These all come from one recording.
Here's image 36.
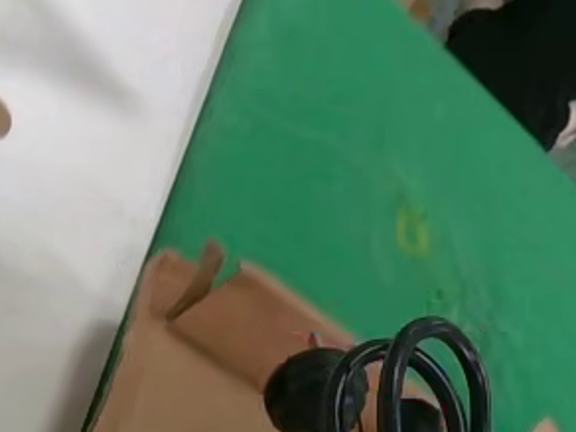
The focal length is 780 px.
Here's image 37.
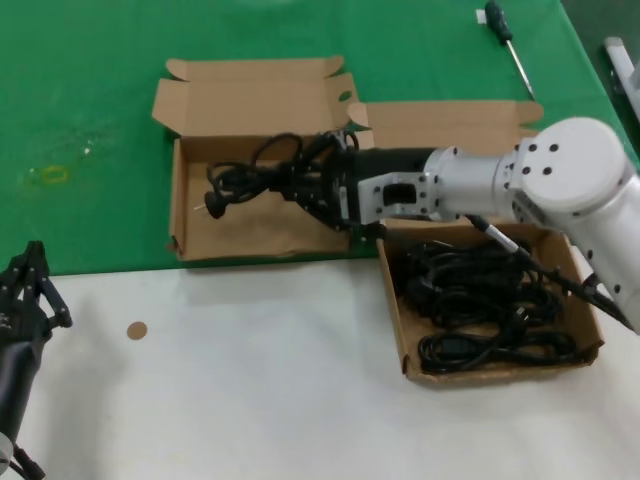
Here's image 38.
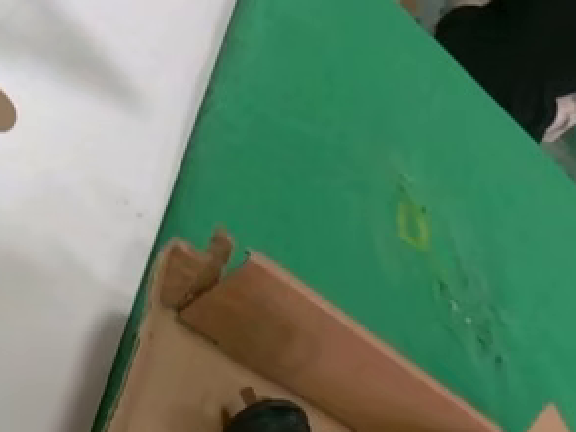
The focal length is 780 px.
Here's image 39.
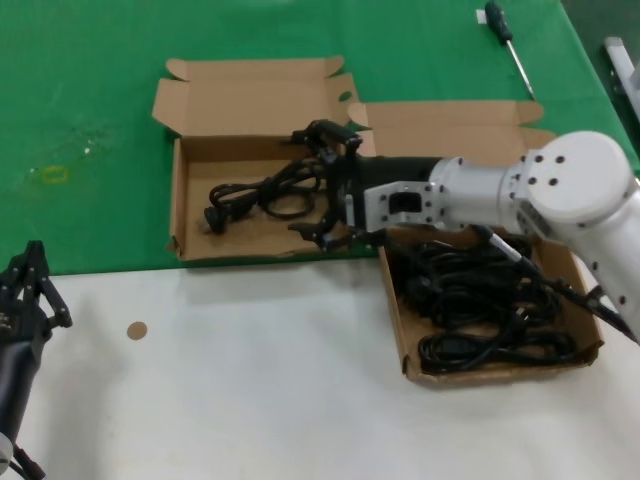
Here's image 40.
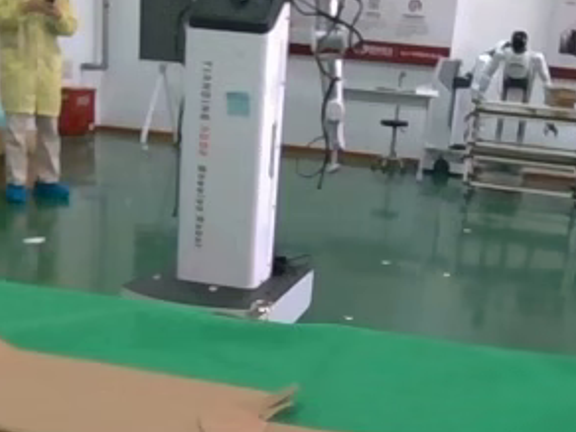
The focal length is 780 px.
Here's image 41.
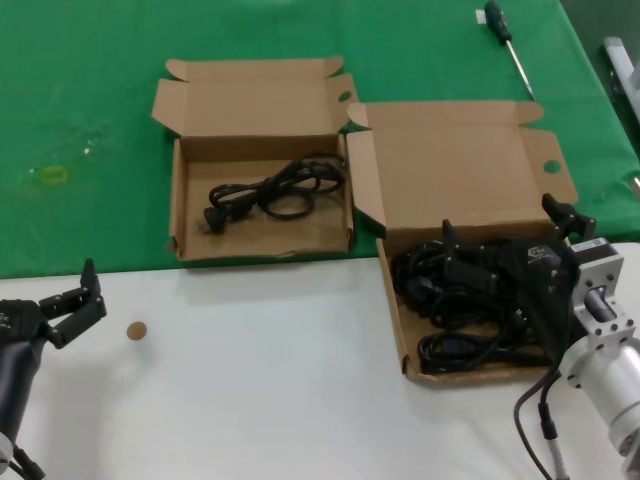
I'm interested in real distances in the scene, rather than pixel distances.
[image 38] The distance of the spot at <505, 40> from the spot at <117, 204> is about 77.6 inches.
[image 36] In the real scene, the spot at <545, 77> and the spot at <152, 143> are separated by 75.4 inches, point to point.
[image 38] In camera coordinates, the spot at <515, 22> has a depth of 85.2 inches.
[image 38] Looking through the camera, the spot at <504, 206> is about 27.0 inches away.
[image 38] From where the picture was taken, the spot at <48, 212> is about 13.4 inches away.
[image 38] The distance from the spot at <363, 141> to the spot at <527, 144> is 13.0 inches.
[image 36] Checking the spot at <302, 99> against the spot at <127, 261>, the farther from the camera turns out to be the spot at <302, 99>.
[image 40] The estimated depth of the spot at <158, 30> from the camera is 241.5 inches.
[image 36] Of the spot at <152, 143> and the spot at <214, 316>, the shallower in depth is the spot at <214, 316>.
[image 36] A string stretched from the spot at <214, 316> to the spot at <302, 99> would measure 9.4 inches.
